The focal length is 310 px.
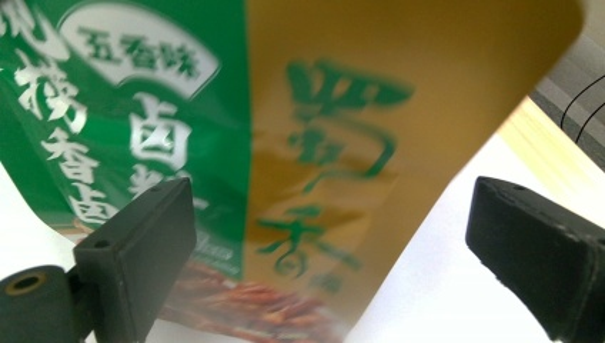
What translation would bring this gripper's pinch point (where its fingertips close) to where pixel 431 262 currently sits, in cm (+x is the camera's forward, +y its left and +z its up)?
(12.9, -9.3, -6.2)

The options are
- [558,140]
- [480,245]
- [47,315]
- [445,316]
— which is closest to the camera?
[47,315]

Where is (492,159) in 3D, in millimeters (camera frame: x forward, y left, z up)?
(290, -181, 12)

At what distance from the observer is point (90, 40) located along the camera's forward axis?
0.265 feet

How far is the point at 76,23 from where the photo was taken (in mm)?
78

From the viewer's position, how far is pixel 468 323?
22.3 cm

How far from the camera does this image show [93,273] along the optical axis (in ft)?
0.183

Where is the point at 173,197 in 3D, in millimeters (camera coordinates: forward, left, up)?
(79, 33, -7)

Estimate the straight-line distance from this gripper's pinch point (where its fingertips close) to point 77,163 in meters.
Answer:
0.092

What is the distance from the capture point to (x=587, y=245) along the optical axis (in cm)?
6.0

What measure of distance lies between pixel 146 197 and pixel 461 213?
10.06 inches

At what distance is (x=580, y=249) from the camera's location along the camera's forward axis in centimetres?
6.1

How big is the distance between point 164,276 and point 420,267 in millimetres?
211

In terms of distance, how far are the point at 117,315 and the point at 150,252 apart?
13 mm

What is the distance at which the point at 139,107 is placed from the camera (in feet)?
0.312

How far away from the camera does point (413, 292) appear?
230mm

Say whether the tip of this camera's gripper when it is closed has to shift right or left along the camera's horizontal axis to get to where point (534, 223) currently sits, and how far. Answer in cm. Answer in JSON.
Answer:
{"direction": "right", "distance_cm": 4.5}

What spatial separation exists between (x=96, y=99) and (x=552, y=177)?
0.381m

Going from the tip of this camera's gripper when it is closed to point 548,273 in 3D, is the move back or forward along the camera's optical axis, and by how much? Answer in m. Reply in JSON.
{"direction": "back", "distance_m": 0.044}

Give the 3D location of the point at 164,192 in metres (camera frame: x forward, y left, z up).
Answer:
(0.080, 0.036, -0.005)

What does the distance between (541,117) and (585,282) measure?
1.190ft

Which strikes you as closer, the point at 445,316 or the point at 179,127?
the point at 179,127

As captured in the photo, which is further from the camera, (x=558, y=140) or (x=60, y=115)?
(x=558, y=140)

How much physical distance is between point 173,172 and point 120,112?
0.025 m

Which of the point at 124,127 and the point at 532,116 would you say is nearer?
the point at 124,127

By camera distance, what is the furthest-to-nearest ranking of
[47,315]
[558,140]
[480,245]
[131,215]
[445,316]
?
1. [558,140]
2. [445,316]
3. [480,245]
4. [131,215]
5. [47,315]

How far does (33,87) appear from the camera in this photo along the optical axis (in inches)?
3.81
